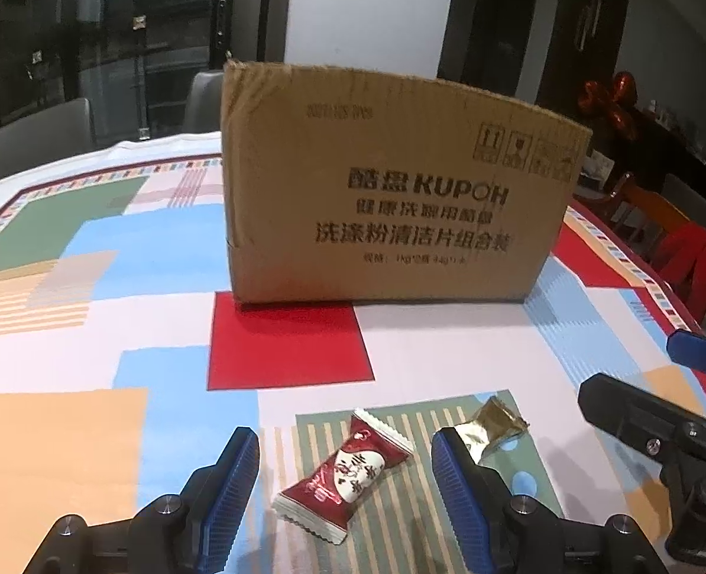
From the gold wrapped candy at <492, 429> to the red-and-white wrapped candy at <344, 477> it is 87 mm.
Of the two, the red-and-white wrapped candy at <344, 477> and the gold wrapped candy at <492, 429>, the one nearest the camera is the red-and-white wrapped candy.
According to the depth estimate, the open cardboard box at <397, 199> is 204 mm from the camera.
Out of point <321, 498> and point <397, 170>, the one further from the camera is point <397, 170>.
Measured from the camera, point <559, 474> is 163 mm away.
